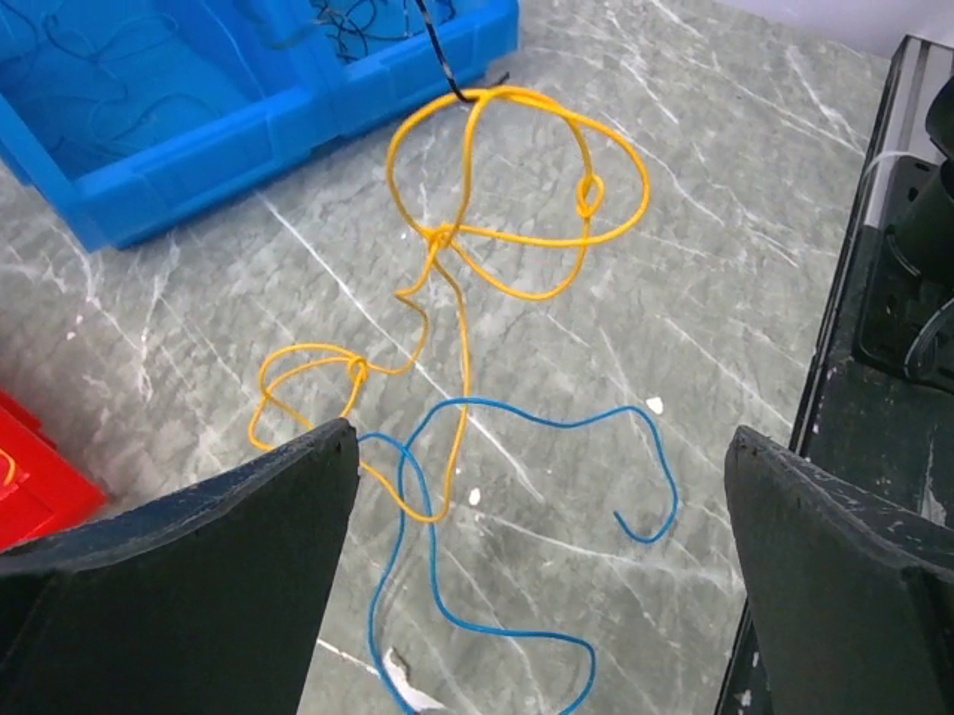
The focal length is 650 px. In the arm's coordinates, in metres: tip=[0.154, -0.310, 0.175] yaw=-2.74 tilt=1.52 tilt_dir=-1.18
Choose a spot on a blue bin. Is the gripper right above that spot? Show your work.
Blue bin: pixel (145, 103)
Going straight down, the gripper lands at: (515, 618)
Offset right in the picture ≈ -0.264 m
Offset up in the picture ≈ 0.312 m
Picture right, in the arm's axes = (cos(yaw), sin(yaw)) = (cos(-2.74), sin(-2.74)) = (-0.920, -0.391)
Picture up, in the arm's axes = (-sin(yaw), cos(yaw)) = (0.391, -0.920)
Move = offset right · picture right + offset up · picture up = -0.264 · (-0.920, -0.391) + 0.312 · (0.391, -0.920) = (0.365, -0.184) m
Goal = tip + move = (0.154, -0.310) + (0.365, -0.184) = (0.519, -0.494) m
Length of the move = √(0.365² + (-0.184)²) = 0.409 m
Lined up (within 0.02 m)? 0.409 ≥ 0.02, so no
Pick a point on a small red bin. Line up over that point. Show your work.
Small red bin: pixel (14, 498)
Going straight down, the gripper lands at: (515, 618)
Offset right in the picture ≈ -0.193 m
Offset up in the picture ≈ 0.024 m
Picture right, in the arm's axes = (cos(yaw), sin(yaw)) = (cos(-2.74), sin(-2.74)) = (-0.920, -0.391)
Picture up, in the arm's axes = (-sin(yaw), cos(yaw)) = (0.391, -0.920)
Move = offset right · picture right + offset up · picture up = -0.193 · (-0.920, -0.391) + 0.024 · (0.391, -0.920) = (0.187, 0.053) m
Goal = tip + move = (0.154, -0.310) + (0.187, 0.053) = (0.341, -0.257) m
Length of the move = √(0.187² + 0.053²) = 0.194 m
Already lined up (within 0.02 m)? 0.194 ≥ 0.02, so no
